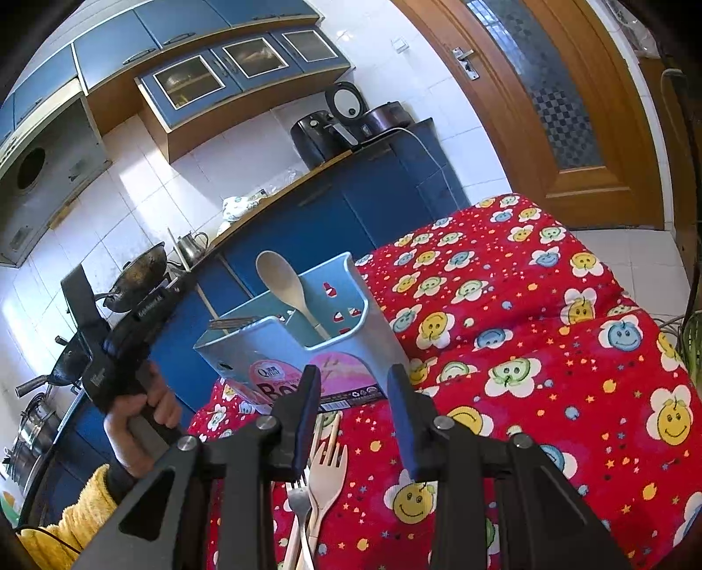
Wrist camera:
how about the desk at (548, 350), is it farther than 10 inches from the camera
(1) No
(2) Yes
(1)
camera to pixel (391, 390) distance pls
(1) 2.9 inches
(2) 4.1 inches
(3) 5.8 inches
(2)
Give the depth of the blue holder at (306, 324) relative to the camera.
(1) 9.3 inches
(2) 36.0 inches
(3) 18.3 inches
(1)
